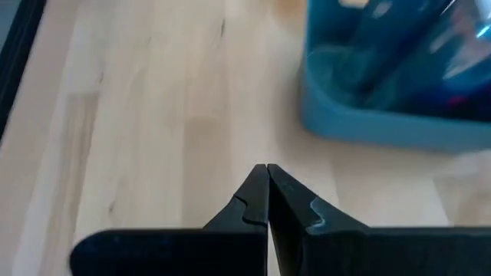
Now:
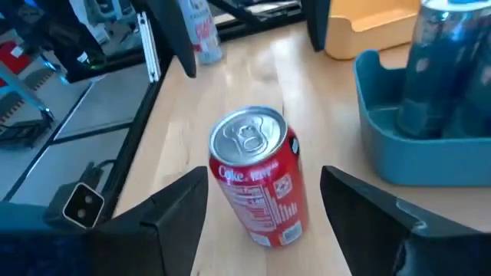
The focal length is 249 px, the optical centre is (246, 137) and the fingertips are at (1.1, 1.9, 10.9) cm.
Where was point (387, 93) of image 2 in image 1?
[338, 31]
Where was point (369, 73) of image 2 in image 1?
[323, 5]
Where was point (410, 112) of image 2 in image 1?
[351, 62]
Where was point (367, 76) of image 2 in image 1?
[320, 7]
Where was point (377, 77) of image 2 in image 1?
[330, 12]
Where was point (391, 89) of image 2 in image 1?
[343, 26]
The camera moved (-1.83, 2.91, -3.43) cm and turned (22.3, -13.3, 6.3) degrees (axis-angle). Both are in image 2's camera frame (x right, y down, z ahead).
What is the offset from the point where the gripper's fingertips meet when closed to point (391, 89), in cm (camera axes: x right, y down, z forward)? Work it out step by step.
Match in image 1: (343, 26)
Lens distortion: small
Without the rotation = (343, 26) rotated by (-22.3, 13.3, -6.3) degrees = (395, 110)
Shift in y = 110 - 89 = 21 px
Pixels from centre = 110 - 137 = -27 px
Depth = (focal length × move down - pixels from centre × move ahead) / shift = (249 × 2.91 - (-27) × (-3.43)) / 21 = (724.59 - 92.61) / 21 = 631.98 / 21 = 30.1 cm
Right of the camera ≈ 17.8 cm
Down from the camera ≈ -5.9 cm
Offset = (right, down, depth) - fingertips = (17.8, -5.9, 30.1) - (1.1, 1.9, 10.9) = (16.7, -7.8, 19.2) cm
Between the fingers? no
